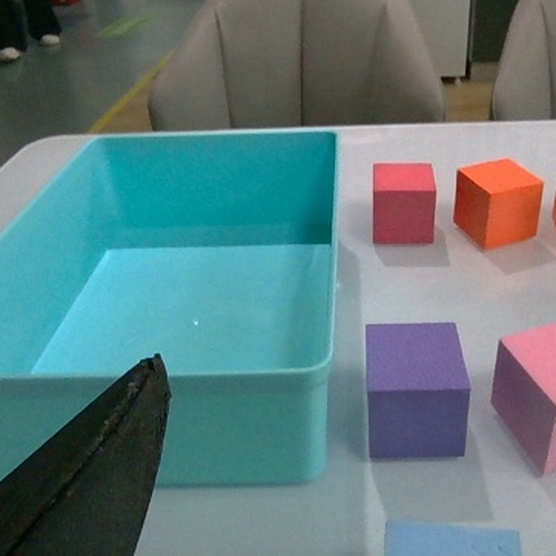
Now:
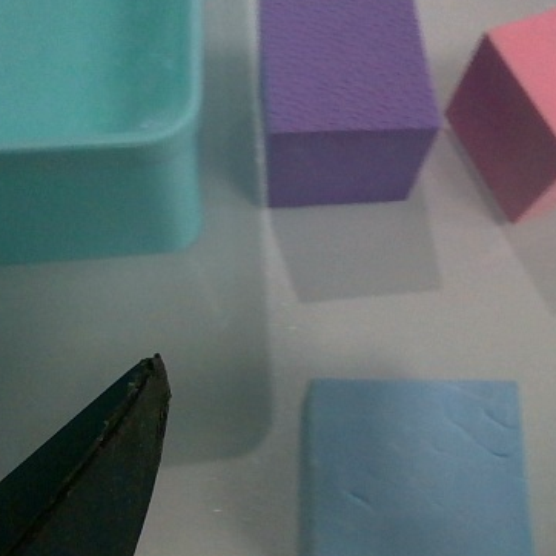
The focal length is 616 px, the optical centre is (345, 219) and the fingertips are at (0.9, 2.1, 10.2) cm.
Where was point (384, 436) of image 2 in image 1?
[431, 555]
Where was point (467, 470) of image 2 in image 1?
out of view
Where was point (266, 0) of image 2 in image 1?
[370, 326]
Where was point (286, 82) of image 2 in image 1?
[379, 366]
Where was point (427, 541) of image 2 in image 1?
out of view
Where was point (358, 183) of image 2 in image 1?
[428, 437]
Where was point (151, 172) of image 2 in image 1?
[304, 397]
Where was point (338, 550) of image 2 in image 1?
out of view
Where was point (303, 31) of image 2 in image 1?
[390, 341]
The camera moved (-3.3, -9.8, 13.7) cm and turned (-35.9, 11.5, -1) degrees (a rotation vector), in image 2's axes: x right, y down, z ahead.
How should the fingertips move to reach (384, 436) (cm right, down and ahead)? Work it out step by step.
In image 1: (431, 555)
Lens distortion: small
Without the rotation = (431, 555) rotated by (35.9, -11.5, 1) degrees = (298, 139)
Shift in y = 139 - 436 = -297 px
Pixels from centre = 139 - 219 = -80 px
Depth = (focal length · move down - pixels from centre · move ahead) / shift = (616 · (-9.8) - (-80) · 13.7) / (-297) = (-6036.8 - (-1096)) / (-297) = -4940.8 / (-297) = 16.6 cm
Right of the camera = (x - centre x) · depth / focal length = (384 - 345) · 16.6 / 616 = 1.1 cm
Down from the camera = (y - centre y) · depth / focal length = (436 - 219) · 16.6 / 616 = 5.8 cm
From the fingertips = (right, down, depth) - fingertips = (1.1, 5.8, 16.6) - (0.9, 2.1, 10.2) = (0.2, 3.7, 6.4) cm
Would closing now pinch that exact spot? no
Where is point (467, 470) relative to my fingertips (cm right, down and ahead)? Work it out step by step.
In image 1: out of view, so can't triangulate
Depth ≈ 16.7 cm
Right of the camera = (x - centre x) · depth / focal length = (467 - 345) · 16.7 / 616 = 3.3 cm
Down from the camera = (y - centre y) · depth / focal length = (470 - 219) · 16.7 / 616 = 6.8 cm
From the fingertips = (right, down, depth) - fingertips = (3.3, 6.8, 16.7) - (0.9, 2.1, 10.2) = (2.4, 4.7, 6.5) cm
Would closing now pinch that exact spot? no
